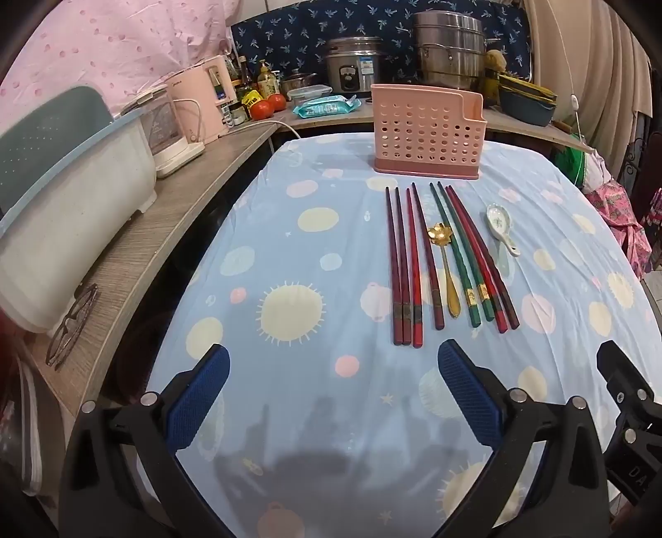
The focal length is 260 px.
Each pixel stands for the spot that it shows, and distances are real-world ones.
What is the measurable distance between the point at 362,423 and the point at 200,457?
0.140 m

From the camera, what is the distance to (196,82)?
1.529ft

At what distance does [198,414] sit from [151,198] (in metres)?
0.447

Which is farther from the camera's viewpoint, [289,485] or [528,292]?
[528,292]

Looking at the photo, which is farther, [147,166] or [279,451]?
[147,166]

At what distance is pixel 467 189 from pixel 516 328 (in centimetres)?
24.1

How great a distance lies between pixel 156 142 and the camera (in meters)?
0.459

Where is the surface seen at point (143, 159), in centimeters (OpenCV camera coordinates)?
(-32.0, -18.5, 31.5)

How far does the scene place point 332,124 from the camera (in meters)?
0.628

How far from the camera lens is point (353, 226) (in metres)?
0.308

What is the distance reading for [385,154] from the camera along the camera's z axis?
379 mm

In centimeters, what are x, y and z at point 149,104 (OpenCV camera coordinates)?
(-42.8, -38.6, 38.8)

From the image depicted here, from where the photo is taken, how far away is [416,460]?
5.42 inches

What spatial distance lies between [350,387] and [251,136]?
0.570 metres

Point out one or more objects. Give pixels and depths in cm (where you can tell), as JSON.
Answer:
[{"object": "light blue spotted cloth", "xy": [290, 257], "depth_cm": 28.6}, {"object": "pink perforated utensil holder", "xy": [426, 133], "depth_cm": 32.8}, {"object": "gold flower-shaped spoon", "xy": [445, 265], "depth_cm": 25.1}, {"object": "white ceramic spoon", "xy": [501, 230], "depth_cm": 27.1}, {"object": "white dish rack", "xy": [62, 199]}]

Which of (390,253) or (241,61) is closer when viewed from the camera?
(390,253)

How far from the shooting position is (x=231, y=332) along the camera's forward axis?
0.229m

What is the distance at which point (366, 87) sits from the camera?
76.4cm
